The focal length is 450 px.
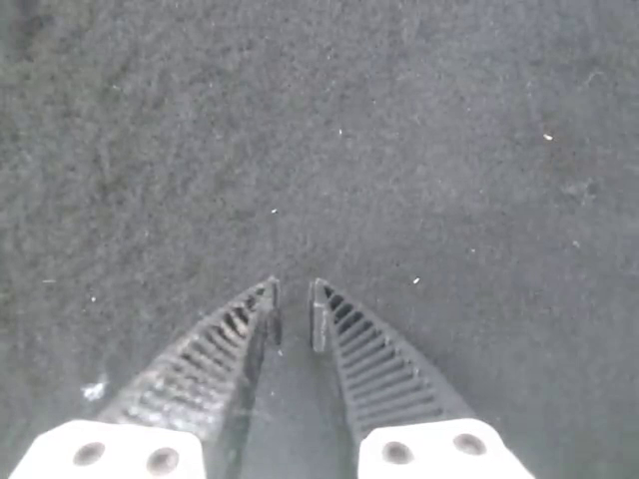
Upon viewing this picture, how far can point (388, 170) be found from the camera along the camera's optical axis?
0.149 meters

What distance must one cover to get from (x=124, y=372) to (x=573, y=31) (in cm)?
17.9

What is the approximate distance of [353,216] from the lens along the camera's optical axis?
143 millimetres

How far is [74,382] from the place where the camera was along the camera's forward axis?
14.0 centimetres

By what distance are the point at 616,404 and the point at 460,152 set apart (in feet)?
0.305

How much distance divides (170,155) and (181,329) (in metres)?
0.058

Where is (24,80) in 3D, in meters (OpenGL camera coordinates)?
(-0.101, 0.053, -0.158)

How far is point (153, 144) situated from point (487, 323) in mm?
123

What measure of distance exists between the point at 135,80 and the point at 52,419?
0.366 ft

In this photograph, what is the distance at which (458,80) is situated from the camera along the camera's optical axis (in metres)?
0.151

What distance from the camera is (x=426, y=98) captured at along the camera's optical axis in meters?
0.151

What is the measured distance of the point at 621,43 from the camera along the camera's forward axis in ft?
0.478

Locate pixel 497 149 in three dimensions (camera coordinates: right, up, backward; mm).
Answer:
(60, 27, -149)

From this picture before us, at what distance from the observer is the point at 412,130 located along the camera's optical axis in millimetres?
150

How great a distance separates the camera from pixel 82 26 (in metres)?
0.157

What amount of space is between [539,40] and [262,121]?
0.311ft

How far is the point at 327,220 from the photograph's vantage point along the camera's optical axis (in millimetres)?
143

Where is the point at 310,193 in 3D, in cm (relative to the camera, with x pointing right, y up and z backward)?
(-0.1, 1.3, -15.1)
